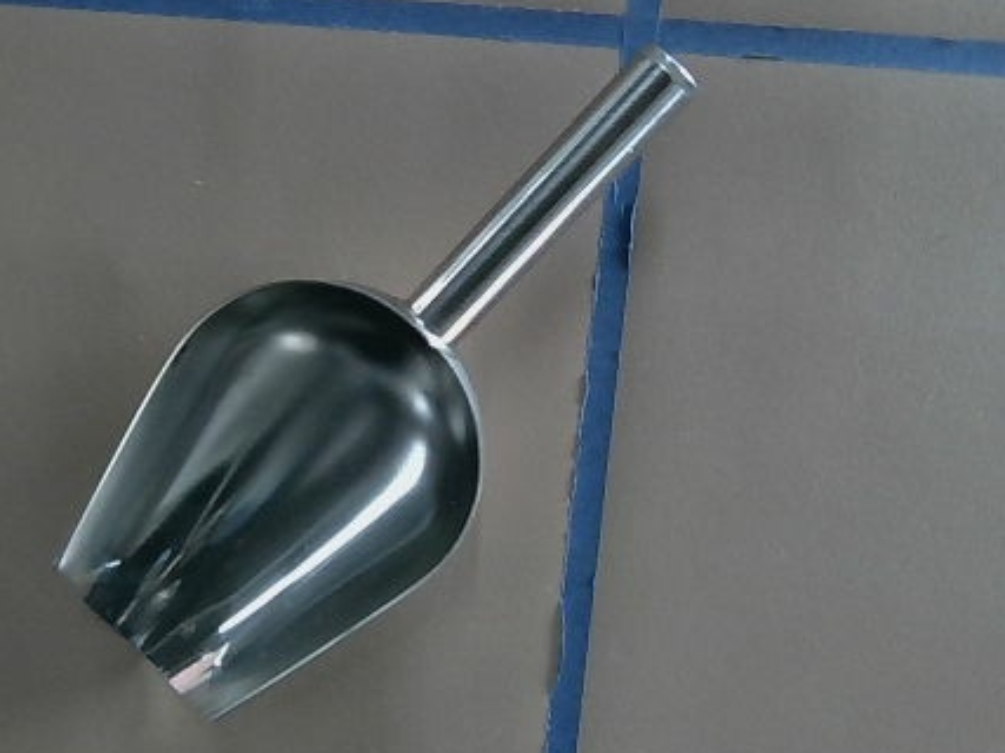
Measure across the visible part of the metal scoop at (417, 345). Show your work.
Physical span ≈ 23.3 cm
Endpoints: (127, 636), (688, 75)
Apparent span = √((688 - 127)² + (636 - 75)²) = 793 px
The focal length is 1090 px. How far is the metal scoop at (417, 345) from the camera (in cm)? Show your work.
Depth = focal length × physical span / apparent span = 1090 × 23.3 / 793 = 32.0 cm
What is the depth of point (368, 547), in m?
0.32
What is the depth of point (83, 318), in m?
0.35
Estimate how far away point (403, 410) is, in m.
0.31
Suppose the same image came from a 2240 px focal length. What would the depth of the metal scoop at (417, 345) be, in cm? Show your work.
Depth = focal length × physical span / apparent span = 2240 × 23.3 / 793 = 65.8 cm
